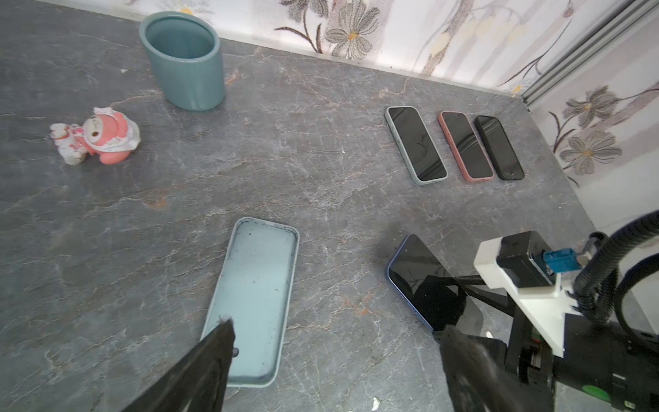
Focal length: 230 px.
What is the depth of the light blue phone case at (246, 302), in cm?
23.0
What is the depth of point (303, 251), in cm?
28.3
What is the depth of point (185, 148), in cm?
28.2
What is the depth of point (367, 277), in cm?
29.6
